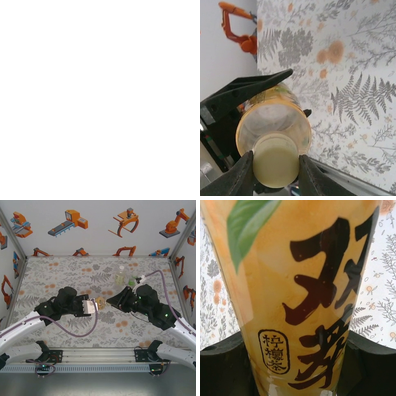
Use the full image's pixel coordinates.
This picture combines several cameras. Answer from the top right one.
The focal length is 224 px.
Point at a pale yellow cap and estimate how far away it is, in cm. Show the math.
Pixel: (274, 160)
Edge pixels: (274, 132), (277, 188)
Size in the image = √((277 - 274)² + (188 - 132)²) = 56 px
True size ≈ 3.6 cm
Depth = focal length × true size / size in the image = 224 × 3.6 / 56 = 14.4 cm
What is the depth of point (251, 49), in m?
0.83
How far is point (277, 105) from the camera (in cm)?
17.5
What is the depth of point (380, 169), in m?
0.41
